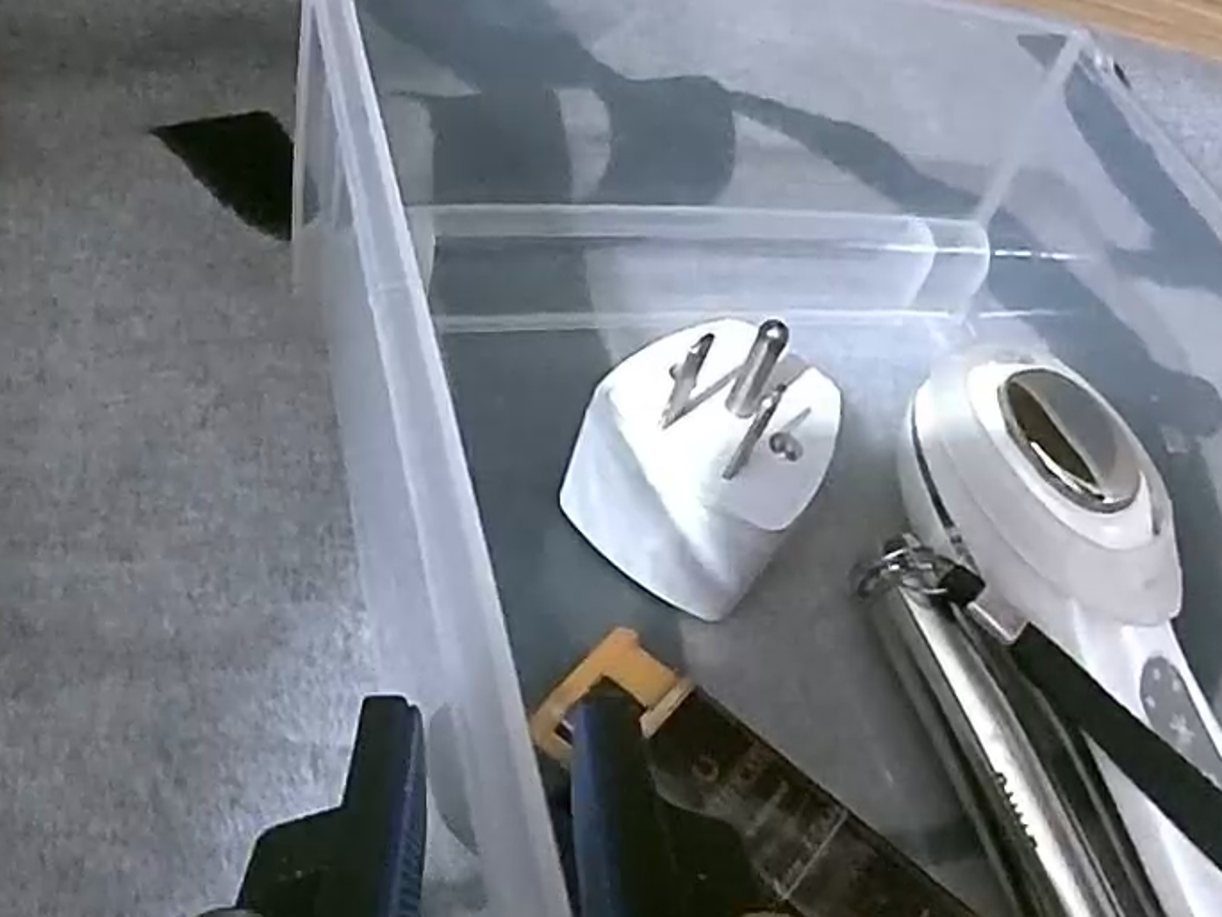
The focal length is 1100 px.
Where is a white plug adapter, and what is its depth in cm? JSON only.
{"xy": [693, 480], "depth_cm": 15.7}
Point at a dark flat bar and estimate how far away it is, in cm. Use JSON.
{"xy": [791, 855], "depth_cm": 13.9}
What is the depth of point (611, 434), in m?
0.164
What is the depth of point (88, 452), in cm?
17.8
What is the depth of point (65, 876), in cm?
13.5
